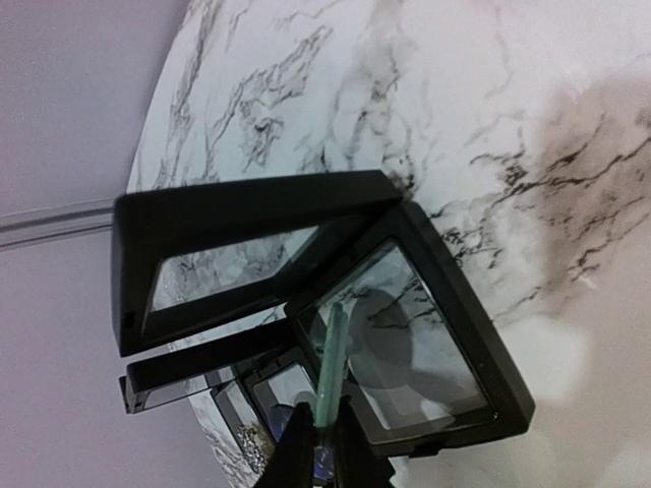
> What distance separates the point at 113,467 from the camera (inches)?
10.7 inches
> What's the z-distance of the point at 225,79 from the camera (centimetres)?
15.6 centimetres
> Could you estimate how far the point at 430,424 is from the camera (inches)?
3.8 inches
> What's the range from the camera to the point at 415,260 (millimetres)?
86 millimetres
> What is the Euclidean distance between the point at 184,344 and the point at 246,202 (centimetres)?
25.2 centimetres
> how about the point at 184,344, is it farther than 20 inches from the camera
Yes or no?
No
